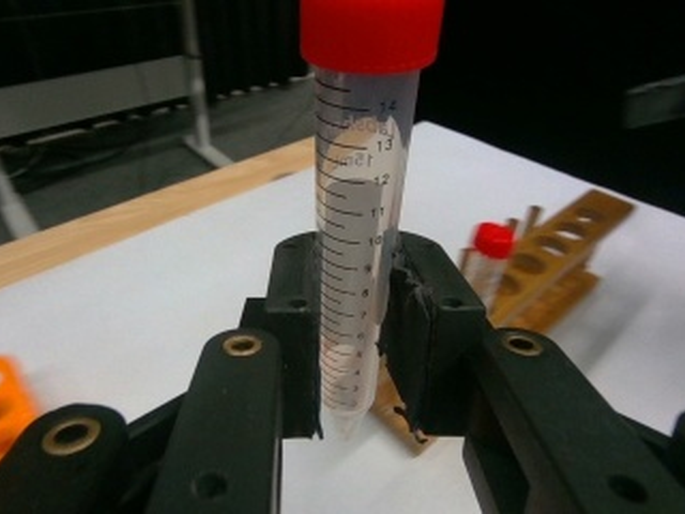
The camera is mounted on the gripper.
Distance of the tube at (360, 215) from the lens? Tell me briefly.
Approximately 7.8 centimetres.
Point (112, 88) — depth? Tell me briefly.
Point (112, 88) sits about 160.6 centimetres away.
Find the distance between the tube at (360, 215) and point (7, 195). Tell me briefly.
approx 179.9 centimetres
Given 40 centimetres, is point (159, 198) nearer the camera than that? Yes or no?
no
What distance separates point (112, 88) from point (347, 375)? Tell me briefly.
182.7 centimetres or so.
